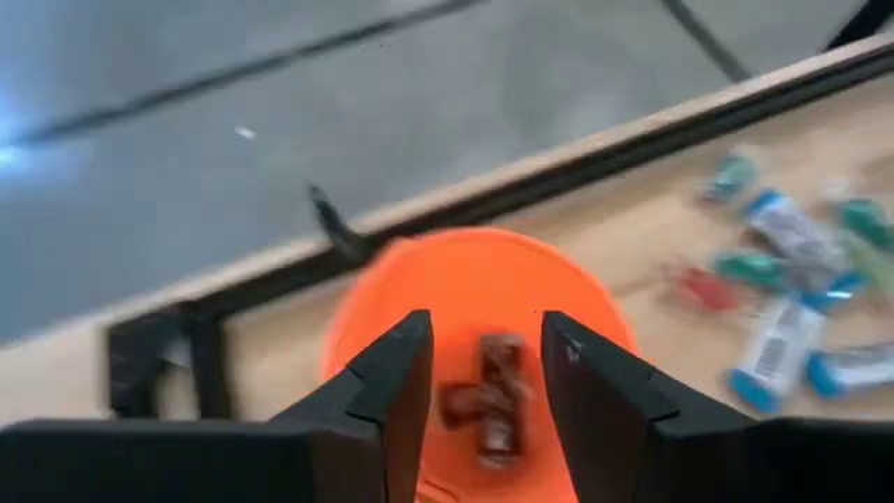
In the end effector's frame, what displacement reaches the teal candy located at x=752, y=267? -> right: 0.210 metres, down: 0.065 metres, forward: 0.209 metres
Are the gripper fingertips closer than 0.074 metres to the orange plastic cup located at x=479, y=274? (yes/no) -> no
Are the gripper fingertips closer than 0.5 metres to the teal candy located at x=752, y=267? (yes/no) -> yes
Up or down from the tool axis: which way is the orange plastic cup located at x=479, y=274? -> down
